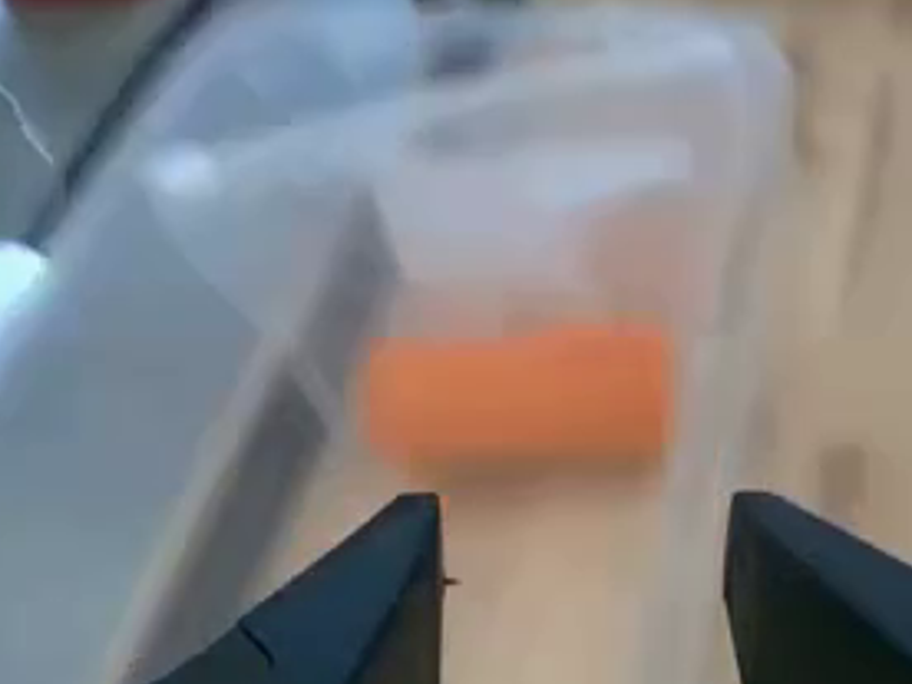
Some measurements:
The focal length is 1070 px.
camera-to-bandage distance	0.386 m
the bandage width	0.050 m
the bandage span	0.113 m
